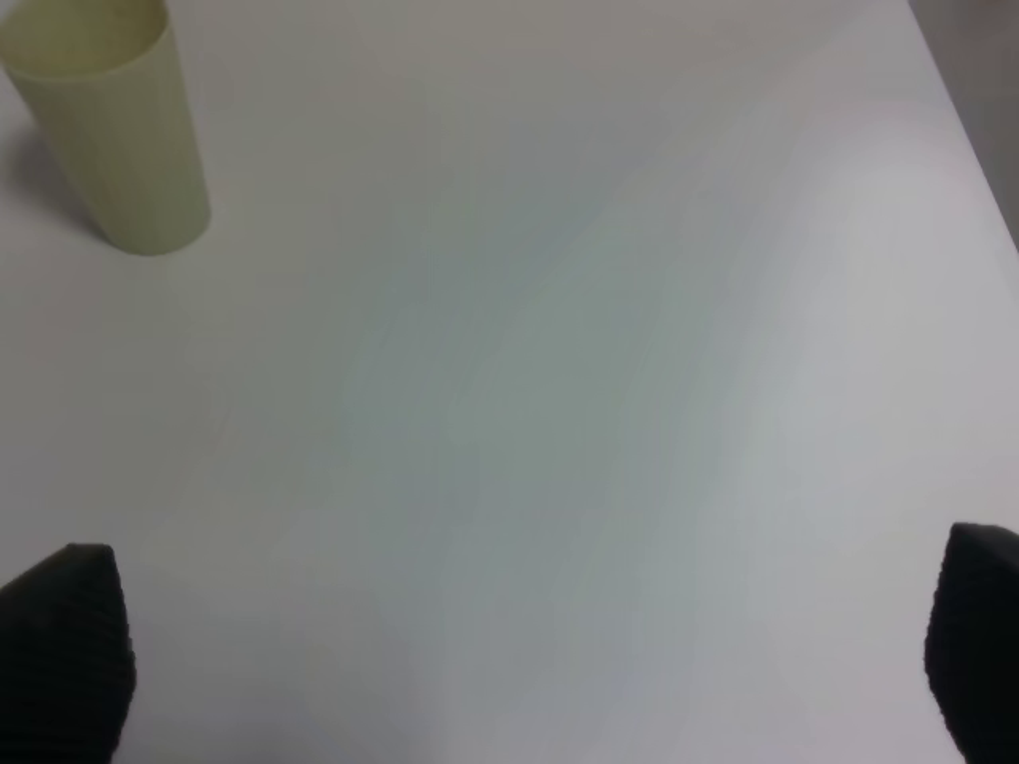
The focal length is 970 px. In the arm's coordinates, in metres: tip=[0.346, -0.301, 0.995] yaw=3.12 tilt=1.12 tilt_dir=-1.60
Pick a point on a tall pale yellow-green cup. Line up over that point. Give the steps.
Tall pale yellow-green cup: pixel (115, 163)
Spot straight below the gripper: below the picture
Error right in the picture ≈ -0.157 m
Error up in the picture ≈ 0.289 m
Picture right, in the arm's axes = (cos(yaw), sin(yaw)) = (cos(3.12), sin(3.12)) = (-1.000, 0.022)
Picture up, in the arm's axes = (-sin(yaw), cos(yaw)) = (-0.022, -1.000)
Move = error right × picture right + error up × picture up = -0.157 × (-1.000, 0.022) + 0.289 × (-0.022, -1.000) = (0.151, -0.292) m
New position = tip + move = (0.346, -0.301) + (0.151, -0.292) = (0.497, -0.593) m
Distance to move = √(0.151² + (-0.292)²) = 0.329 m
Lined up to begin with (within 0.02 m)? 0.329 ≥ 0.02, so no
